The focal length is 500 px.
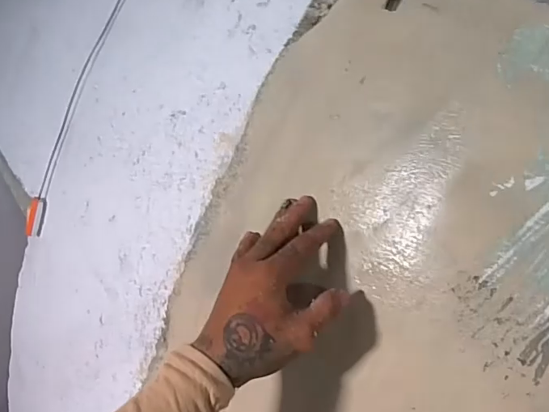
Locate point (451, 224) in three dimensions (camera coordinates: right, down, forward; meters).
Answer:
(0.137, 0.014, 0.370)

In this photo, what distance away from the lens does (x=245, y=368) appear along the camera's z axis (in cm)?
34.6

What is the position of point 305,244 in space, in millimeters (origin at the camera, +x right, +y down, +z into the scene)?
(25, 30, 397)

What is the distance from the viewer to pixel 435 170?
1.252 feet

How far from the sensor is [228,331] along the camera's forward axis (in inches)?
14.02

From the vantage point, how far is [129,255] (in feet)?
1.994

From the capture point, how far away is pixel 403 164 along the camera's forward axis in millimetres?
398

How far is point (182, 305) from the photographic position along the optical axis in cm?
54.1

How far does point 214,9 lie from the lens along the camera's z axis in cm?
56.1

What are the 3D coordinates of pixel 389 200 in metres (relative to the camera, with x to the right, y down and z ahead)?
(0.094, -0.005, 0.403)

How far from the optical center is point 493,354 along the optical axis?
0.341 meters

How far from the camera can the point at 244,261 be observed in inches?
15.25
